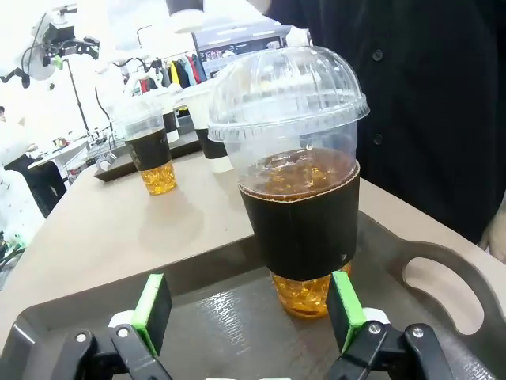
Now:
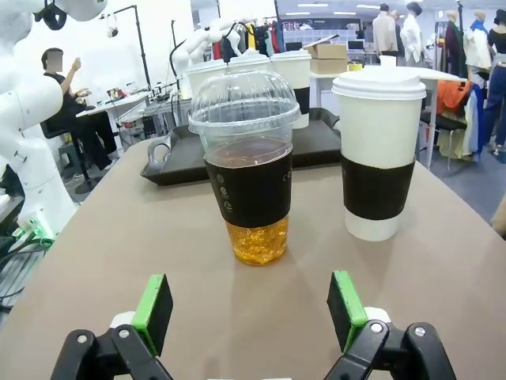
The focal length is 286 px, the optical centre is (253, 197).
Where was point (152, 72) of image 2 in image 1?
[88, 119]
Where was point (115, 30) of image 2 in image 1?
[52, 84]
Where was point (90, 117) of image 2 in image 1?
[40, 168]
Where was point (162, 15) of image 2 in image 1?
[91, 65]
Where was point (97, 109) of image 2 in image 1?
[46, 159]
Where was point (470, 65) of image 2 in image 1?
hidden
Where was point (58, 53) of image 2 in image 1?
[3, 112]
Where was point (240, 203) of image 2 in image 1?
[142, 156]
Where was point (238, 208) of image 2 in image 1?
[142, 159]
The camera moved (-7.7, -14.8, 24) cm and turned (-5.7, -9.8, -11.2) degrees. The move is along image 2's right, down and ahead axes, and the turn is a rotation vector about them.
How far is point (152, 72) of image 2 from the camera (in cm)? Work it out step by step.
In image 1: (88, 119)
Lens distortion: too large to triangulate
Depth by eye ≈ 228.1 cm
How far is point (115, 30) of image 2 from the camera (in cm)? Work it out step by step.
In image 1: (52, 84)
Lens distortion: too large to triangulate
Depth by eye ≈ 196.6 cm
